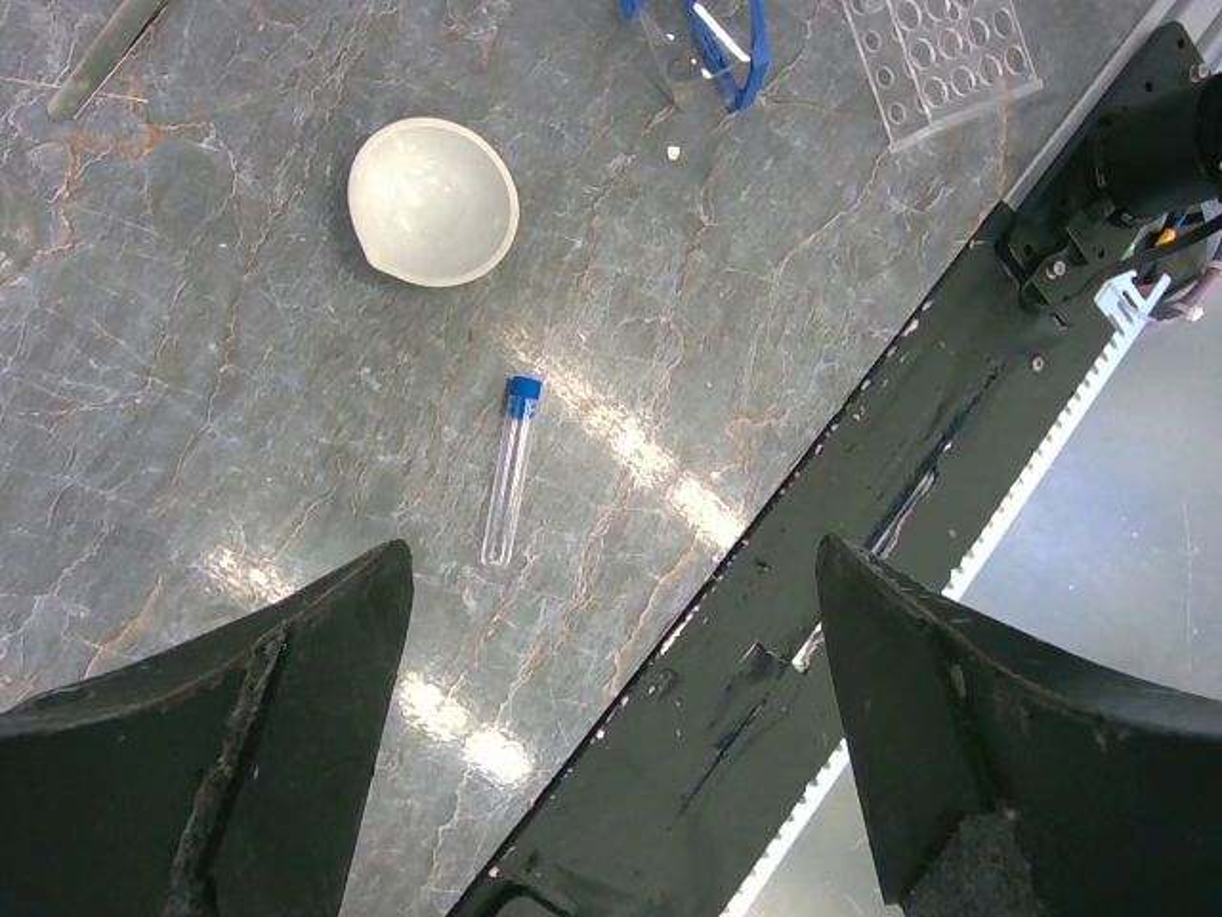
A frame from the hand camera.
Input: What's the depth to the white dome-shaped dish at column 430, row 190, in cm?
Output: 29.9 centimeters
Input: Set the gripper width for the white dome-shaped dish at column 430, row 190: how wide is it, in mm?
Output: 65 millimeters
